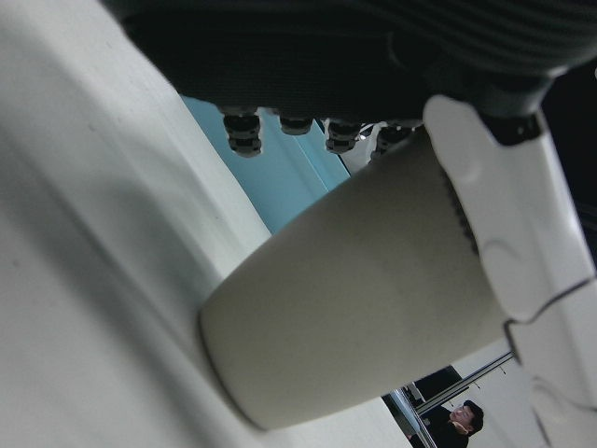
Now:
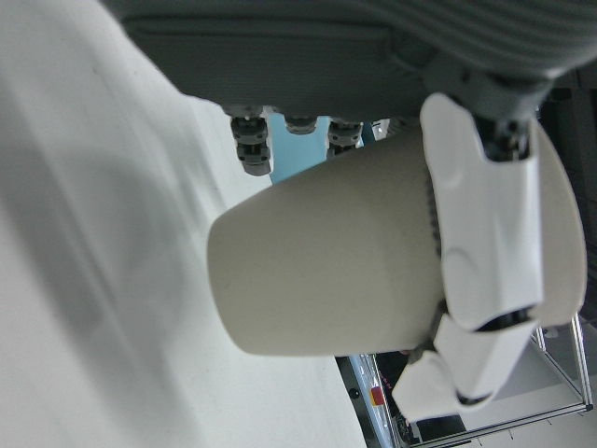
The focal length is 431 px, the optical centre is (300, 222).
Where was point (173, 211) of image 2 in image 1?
[191, 249]
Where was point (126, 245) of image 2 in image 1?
[174, 301]
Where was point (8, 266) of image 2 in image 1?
[92, 371]
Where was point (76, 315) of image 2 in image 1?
[169, 399]
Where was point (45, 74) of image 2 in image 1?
[35, 131]
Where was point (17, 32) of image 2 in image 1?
out of view
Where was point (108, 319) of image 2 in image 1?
[194, 391]
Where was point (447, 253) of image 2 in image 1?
moved
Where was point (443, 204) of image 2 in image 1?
moved
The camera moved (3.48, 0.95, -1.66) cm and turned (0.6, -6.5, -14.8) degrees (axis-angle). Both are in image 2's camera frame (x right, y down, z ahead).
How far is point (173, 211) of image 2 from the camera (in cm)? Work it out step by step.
In image 1: (191, 249)
Lens distortion: small
Corrected for the turn = (191, 249) rotated by (-0.6, 6.5, 14.8) degrees = (237, 231)
Parallax in x = 237 - 173 = 64 px
Pixels from centre = 237 - 300 = -63 px
Depth = (focal length · move right - pixels from centre · move ahead) / parallax = (431 · 3.48 - (-63) · (-1.66)) / 64 = (1499.88 - 104.58) / 64 = 1395.3 / 64 = 21.8 cm
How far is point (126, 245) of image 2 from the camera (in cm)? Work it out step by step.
In image 1: (174, 301)
Lens distortion: small
Corrected for the turn = (174, 301) rotated by (-0.6, 6.5, 14.8) degrees = (209, 276)
Parallax in x = 209 - 126 = 83 px
Pixels from centre = 209 - 300 = -91 px
Depth = (focal length · move right - pixels from centre · move ahead) / parallax = (431 · 3.48 - (-91) · (-1.66)) / 83 = (1499.88 - 151.06) / 83 = 1348.82 / 83 = 16.3 cm
